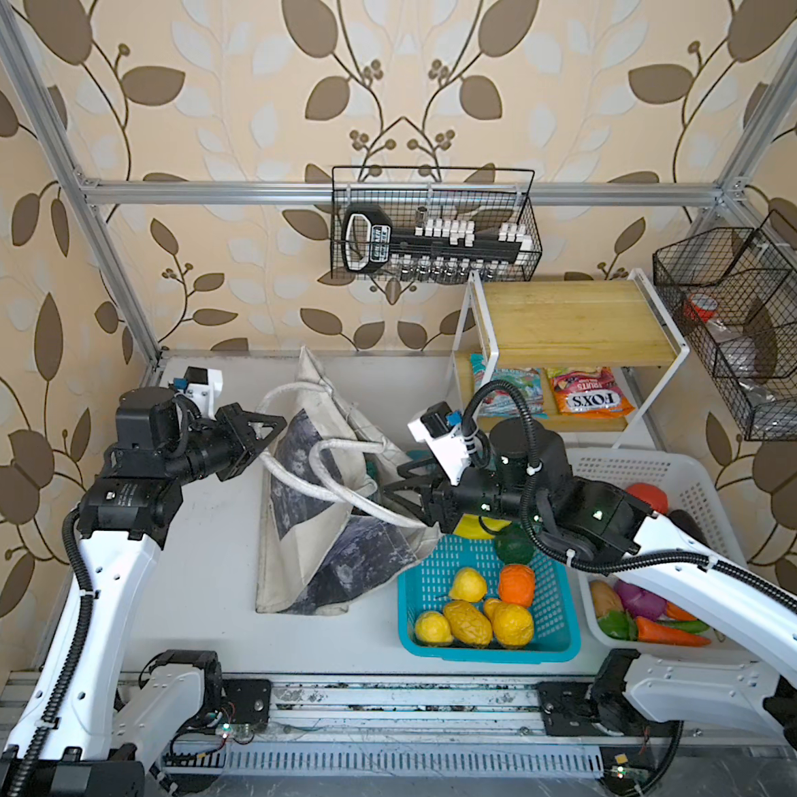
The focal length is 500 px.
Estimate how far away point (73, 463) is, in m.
0.96
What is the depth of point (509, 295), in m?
0.87
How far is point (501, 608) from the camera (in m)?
0.80
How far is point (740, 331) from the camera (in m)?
0.85
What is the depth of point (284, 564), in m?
0.82
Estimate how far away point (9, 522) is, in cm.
77.9
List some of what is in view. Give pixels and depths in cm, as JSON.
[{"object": "yellow round lemon", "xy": [513, 625], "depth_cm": 77.5}, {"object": "plastic bottle red cap", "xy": [733, 344], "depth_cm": 71.5}, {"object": "black tool in basket", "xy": [369, 243], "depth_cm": 85.4}, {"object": "yellow bumpy lemon", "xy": [465, 623], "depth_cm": 79.2}, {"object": "green pepper", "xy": [619, 623], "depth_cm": 78.6}, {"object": "small yellow lemon", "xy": [433, 627], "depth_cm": 78.1}]
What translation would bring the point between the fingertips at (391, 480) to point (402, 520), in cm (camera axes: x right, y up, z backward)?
1.6, -5.4, -0.7
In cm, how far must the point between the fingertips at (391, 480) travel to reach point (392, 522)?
5.8
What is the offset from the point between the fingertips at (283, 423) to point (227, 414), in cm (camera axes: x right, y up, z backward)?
-5.3, 1.3, 9.3
